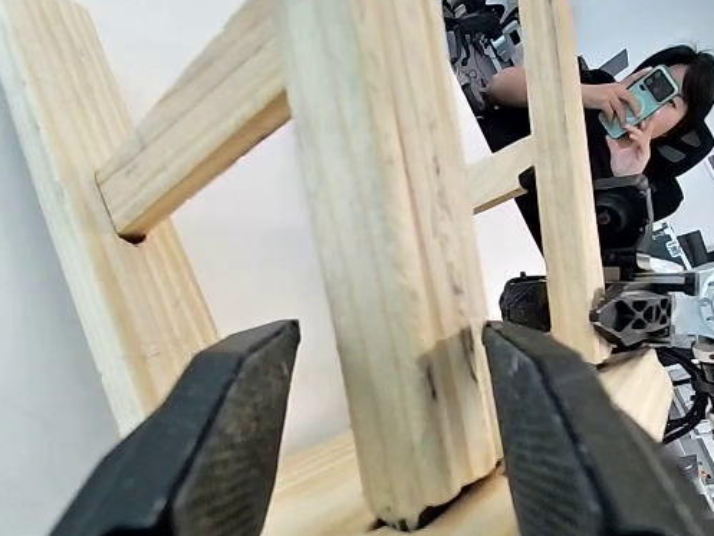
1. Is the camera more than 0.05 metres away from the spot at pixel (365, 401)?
Yep.
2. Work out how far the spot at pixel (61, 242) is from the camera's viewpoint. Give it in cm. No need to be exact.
15
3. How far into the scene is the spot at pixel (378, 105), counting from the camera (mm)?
91
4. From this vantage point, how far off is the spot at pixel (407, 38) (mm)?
99
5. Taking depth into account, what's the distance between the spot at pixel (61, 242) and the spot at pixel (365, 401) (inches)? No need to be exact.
5
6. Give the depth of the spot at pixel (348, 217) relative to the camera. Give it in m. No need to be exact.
0.09
